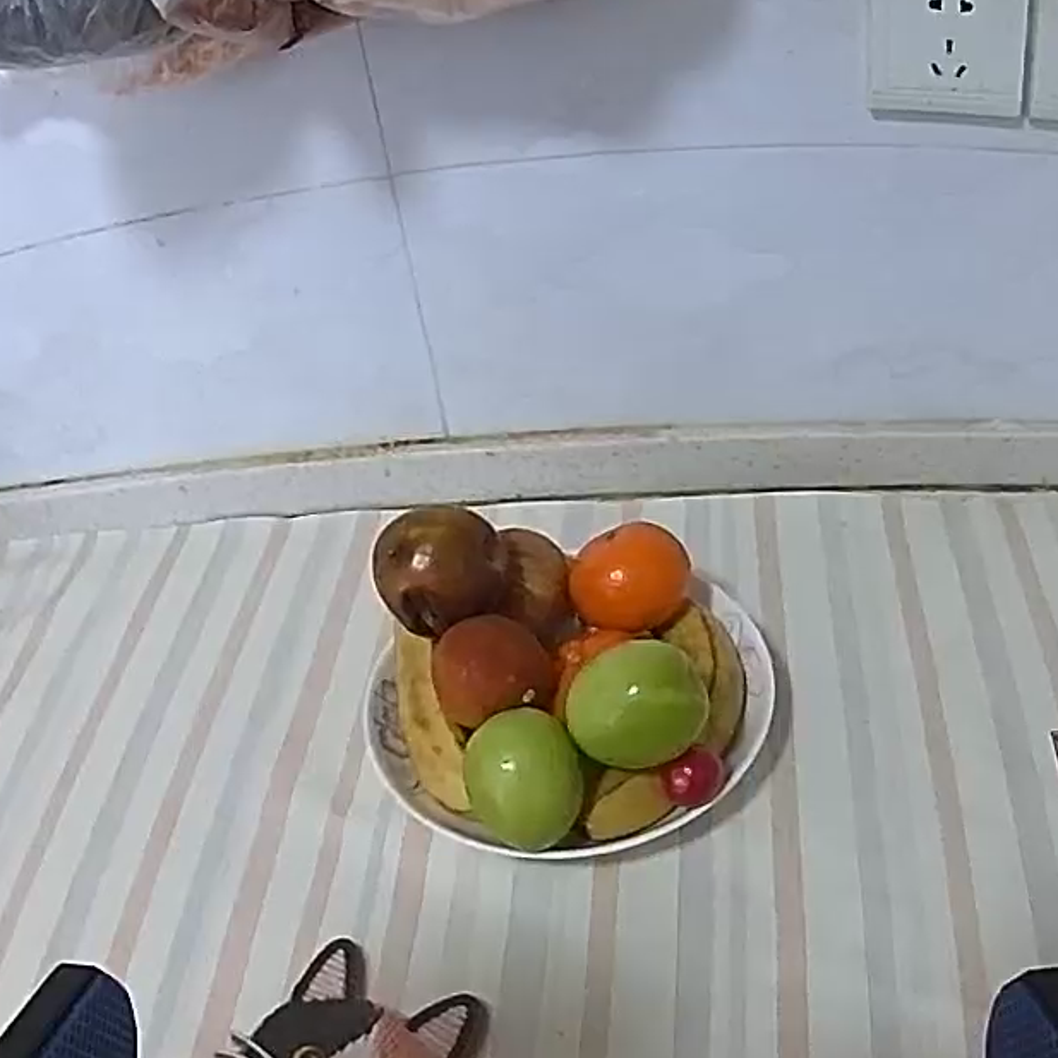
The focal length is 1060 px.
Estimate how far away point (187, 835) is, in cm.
53.9
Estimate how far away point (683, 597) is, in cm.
53.5
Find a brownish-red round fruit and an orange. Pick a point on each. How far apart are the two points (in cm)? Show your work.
Brownish-red round fruit: pixel (494, 671), depth ≈ 48.0 cm
Orange: pixel (628, 578), depth ≈ 52.4 cm
Gap across the image ≈ 7.9 cm
Depth gap = 52.4 − 48.0 = 4.4 cm
Straight-line distance = √(gap across the image² + depth gap²) = √(7.9² + 4.4²) = 9.0 cm
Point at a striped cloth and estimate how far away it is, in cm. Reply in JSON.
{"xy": [909, 969], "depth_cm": 44.0}
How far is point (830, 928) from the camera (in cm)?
46.0
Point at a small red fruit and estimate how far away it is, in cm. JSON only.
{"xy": [693, 777], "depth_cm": 46.8}
